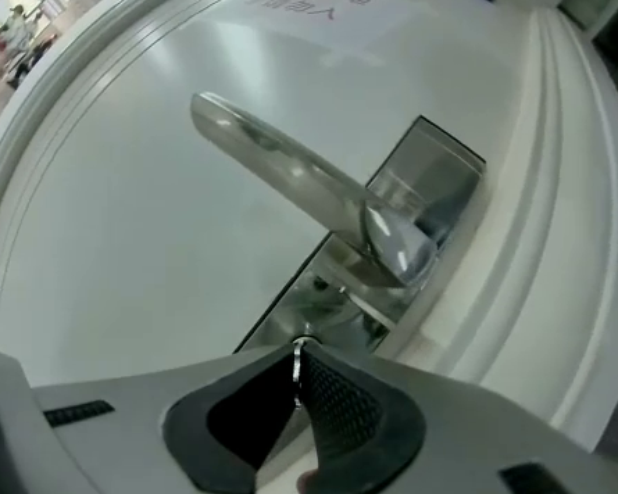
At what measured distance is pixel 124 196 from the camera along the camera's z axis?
0.522 feet

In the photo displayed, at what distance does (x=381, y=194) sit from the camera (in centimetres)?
13.6

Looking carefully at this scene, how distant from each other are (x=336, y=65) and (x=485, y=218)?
0.192m

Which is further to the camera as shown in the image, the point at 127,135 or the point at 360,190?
the point at 127,135

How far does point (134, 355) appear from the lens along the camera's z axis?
132mm

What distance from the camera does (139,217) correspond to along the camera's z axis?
0.503 feet

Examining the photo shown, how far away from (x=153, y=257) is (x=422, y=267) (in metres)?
0.183

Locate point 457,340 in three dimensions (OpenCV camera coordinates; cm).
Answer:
(7.9, 5.0, 9.5)

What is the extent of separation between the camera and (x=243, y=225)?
0.145 meters

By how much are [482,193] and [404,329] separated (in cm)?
11.8

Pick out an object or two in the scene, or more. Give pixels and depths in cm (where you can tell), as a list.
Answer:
- thin metal key (296, 367)
- silver lever handle (285, 174): 7.8 cm

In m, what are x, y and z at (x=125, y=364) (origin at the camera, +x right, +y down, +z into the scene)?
(-0.156, 0.102, 0.131)

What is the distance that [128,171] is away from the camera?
0.538ft

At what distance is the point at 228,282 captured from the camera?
139 millimetres

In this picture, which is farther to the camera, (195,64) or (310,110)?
(195,64)

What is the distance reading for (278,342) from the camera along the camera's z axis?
0.121 m

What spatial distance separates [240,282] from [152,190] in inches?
4.77

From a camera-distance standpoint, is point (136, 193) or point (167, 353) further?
point (136, 193)
